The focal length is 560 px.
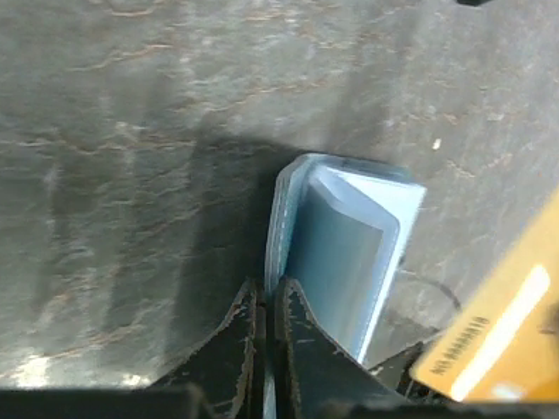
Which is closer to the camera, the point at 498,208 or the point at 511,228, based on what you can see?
the point at 498,208

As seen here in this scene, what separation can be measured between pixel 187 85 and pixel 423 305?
0.309 metres

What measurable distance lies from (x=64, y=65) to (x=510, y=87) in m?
0.323

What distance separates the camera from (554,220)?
0.479ft

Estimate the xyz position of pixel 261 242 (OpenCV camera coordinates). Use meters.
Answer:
(-0.007, 0.012, 0.203)

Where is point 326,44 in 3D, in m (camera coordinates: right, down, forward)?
(0.016, -0.055, 0.187)

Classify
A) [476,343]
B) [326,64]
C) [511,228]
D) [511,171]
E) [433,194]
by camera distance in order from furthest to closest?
[511,228] → [511,171] → [433,194] → [326,64] → [476,343]

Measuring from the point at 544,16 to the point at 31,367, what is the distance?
1.214 ft

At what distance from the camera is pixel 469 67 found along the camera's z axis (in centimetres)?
29.6

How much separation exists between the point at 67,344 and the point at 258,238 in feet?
0.251

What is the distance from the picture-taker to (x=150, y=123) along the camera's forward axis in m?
0.141

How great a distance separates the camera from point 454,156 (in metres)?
0.332

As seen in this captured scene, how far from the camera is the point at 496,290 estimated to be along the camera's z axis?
0.160m

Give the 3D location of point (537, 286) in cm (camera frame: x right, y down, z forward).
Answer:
(7.2, 2.2, 15.5)

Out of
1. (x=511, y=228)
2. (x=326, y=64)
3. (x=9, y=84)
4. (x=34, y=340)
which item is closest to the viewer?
(x=9, y=84)

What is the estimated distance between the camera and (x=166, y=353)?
18.2cm

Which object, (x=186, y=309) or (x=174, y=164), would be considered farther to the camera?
(x=186, y=309)

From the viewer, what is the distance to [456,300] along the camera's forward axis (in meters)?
0.482

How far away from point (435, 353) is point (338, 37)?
109 mm

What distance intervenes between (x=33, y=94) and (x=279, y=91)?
82mm

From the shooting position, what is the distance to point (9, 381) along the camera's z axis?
0.136 m

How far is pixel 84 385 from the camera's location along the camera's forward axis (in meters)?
0.157
